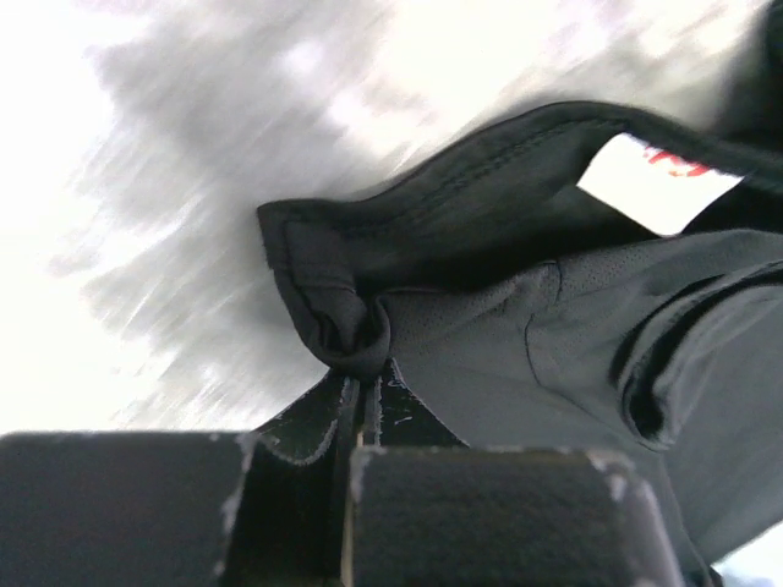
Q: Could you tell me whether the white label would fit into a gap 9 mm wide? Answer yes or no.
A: no
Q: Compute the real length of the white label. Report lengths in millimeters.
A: 36
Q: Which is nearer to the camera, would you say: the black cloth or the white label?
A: white label
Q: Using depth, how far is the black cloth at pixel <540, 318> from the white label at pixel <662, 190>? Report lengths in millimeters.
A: 53
